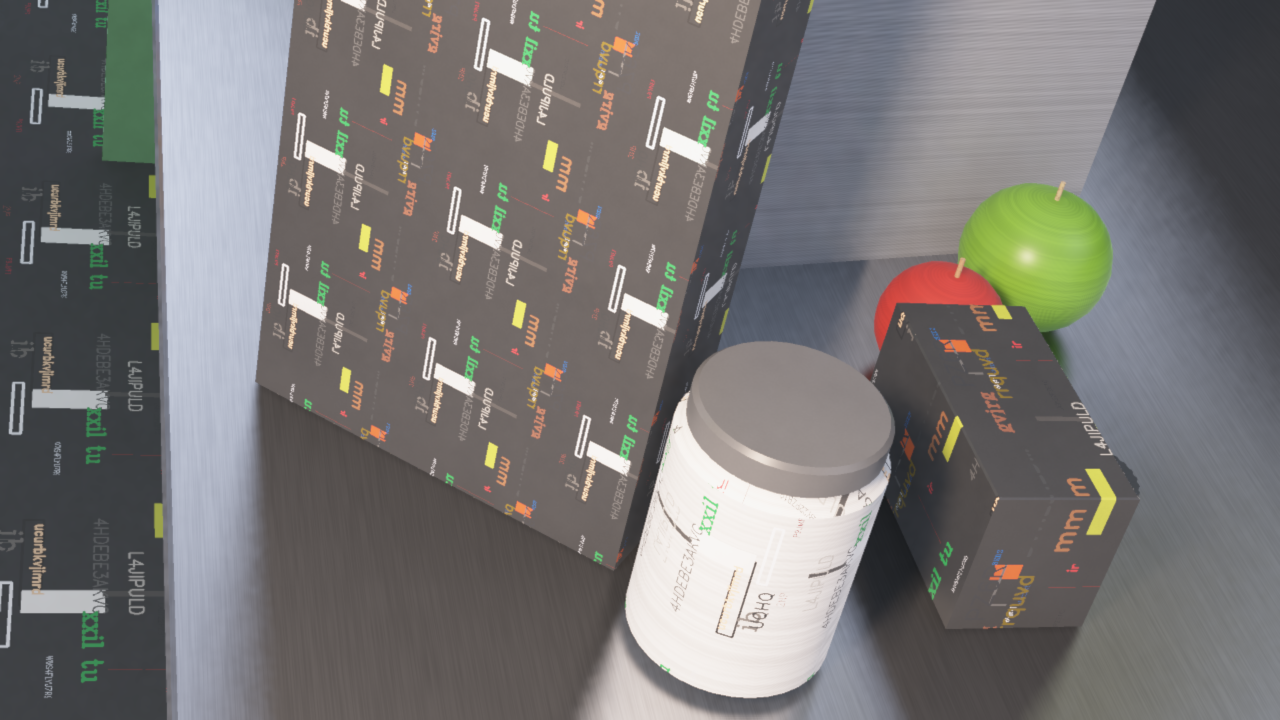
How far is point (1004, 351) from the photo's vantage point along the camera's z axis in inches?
34.75

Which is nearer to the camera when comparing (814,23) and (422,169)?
(422,169)

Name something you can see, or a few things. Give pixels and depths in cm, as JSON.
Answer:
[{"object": "jar", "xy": [759, 518], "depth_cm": 72.5}]

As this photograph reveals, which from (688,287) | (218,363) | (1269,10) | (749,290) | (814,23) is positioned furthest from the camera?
(1269,10)

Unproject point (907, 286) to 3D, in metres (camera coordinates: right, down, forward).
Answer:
(0.128, -0.035, 0.955)

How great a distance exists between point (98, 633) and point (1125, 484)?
1305 mm

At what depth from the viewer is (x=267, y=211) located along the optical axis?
3.245 ft

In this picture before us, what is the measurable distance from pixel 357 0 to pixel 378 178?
0.242 feet

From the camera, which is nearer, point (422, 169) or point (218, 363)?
point (422, 169)

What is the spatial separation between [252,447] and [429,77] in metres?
0.191

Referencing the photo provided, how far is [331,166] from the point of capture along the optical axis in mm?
801

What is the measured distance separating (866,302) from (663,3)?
1.204ft

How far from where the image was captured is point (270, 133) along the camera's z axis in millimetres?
1046

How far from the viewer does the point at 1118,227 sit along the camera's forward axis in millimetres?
1142

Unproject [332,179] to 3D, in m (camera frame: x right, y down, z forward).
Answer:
(-0.124, -0.073, 0.804)

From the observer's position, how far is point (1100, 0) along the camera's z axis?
100.7 centimetres

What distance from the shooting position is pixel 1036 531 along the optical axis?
0.816 meters

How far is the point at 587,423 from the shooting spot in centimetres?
79.9
